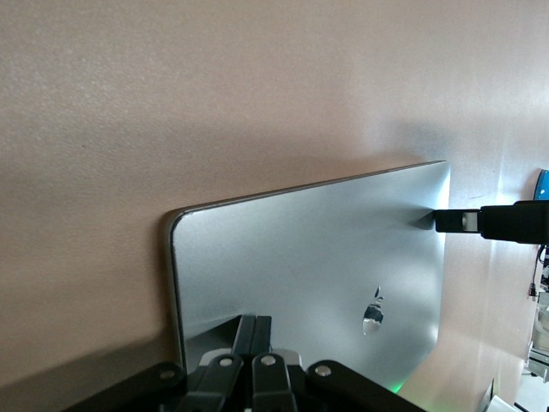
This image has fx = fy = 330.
Comparing the point at (116, 340) and the point at (129, 398), the smaller distance from the camera belongs to the point at (129, 398).
The range from the camera to the point at (497, 342) is 28.4 in.
From the viewpoint of this photo, the point at (278, 249) is 7.2 in away.
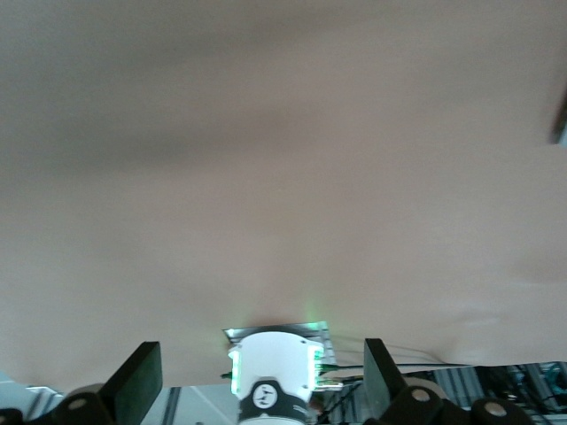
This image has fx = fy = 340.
Comparing the point at (212, 75) and the point at (293, 364), the smaller distance from the camera belongs to the point at (212, 75).
The range from the camera to the point at (145, 264) is 19.8 in.
From the viewpoint of this photo, the point at (20, 42) is 11.5 in away.
